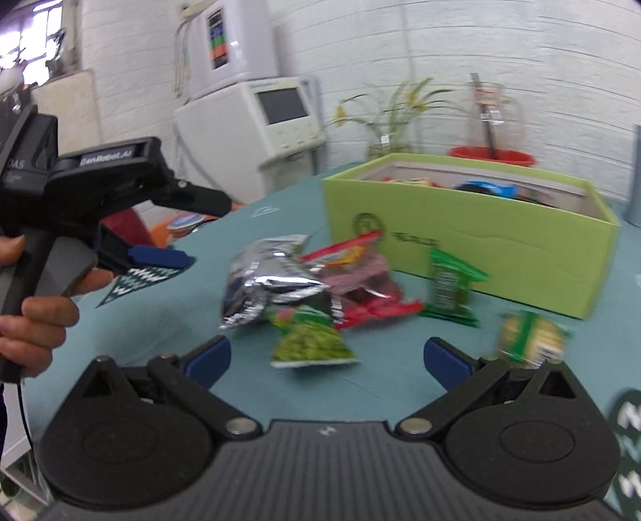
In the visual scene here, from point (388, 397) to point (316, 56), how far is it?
879mm

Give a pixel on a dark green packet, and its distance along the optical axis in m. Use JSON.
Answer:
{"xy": [448, 289], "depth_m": 0.216}

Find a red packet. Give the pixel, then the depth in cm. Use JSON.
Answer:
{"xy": [360, 276], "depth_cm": 24.2}

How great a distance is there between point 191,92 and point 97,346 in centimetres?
85.1

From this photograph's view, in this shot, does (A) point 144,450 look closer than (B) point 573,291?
Yes

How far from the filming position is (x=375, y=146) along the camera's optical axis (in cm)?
62.9

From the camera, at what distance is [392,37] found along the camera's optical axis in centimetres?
57.3

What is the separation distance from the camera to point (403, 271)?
0.968ft

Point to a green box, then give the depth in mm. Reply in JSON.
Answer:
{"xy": [500, 240], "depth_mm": 214}

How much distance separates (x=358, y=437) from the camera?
0.172 feet

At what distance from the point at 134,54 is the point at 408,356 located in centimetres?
120.7

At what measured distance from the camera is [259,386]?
0.195 m

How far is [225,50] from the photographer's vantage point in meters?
0.609

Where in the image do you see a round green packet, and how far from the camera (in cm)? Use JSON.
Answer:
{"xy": [528, 341], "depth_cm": 16.5}

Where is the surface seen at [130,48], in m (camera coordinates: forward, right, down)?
(0.657, -0.706, -0.772)

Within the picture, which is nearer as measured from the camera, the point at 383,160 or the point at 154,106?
the point at 383,160

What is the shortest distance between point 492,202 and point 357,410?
18.1cm

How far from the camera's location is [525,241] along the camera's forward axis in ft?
0.655

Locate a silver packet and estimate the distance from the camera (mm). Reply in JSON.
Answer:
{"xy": [268, 284], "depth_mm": 228}

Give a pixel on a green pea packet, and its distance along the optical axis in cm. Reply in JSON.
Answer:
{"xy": [313, 344], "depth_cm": 19.0}

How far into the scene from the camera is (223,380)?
0.201 meters

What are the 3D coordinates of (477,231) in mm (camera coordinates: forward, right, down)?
(225, 121, -29)

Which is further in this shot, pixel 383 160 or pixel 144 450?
pixel 383 160
